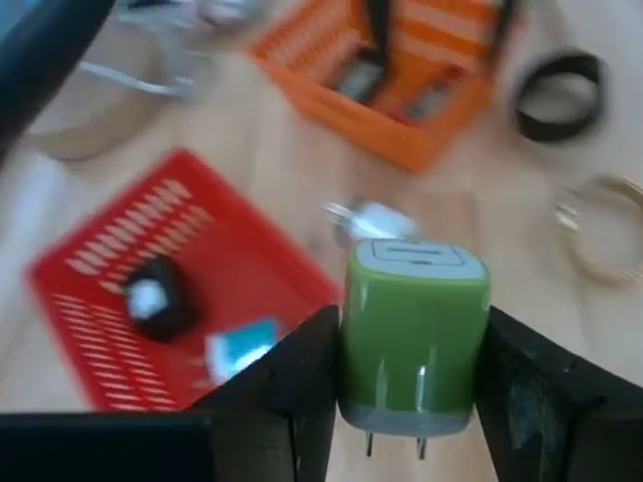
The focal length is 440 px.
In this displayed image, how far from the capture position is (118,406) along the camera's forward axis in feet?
0.669

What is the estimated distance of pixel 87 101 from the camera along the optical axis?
14.60 inches

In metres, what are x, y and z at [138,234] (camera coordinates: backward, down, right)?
(-0.278, -0.004, -0.111)

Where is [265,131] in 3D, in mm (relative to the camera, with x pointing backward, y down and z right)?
(-340, -84, -42)

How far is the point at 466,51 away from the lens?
288 mm

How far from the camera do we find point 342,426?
21.7 centimetres

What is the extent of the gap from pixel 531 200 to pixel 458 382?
0.646ft

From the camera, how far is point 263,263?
274 mm

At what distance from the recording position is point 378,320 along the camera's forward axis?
82 mm

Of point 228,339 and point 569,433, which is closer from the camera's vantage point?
point 569,433

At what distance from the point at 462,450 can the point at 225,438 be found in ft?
0.626

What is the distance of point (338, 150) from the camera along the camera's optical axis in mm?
309

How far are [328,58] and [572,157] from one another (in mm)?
196

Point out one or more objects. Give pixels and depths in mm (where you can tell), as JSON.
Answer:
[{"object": "green plug-in charger", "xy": [413, 328], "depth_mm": 81}, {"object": "metal prongs", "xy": [422, 449]}]

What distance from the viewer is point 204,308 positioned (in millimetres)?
270

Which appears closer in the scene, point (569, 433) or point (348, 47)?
point (569, 433)

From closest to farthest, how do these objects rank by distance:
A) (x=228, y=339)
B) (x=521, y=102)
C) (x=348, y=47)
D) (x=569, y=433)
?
(x=569, y=433) → (x=228, y=339) → (x=521, y=102) → (x=348, y=47)

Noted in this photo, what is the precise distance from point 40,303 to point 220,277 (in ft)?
0.301
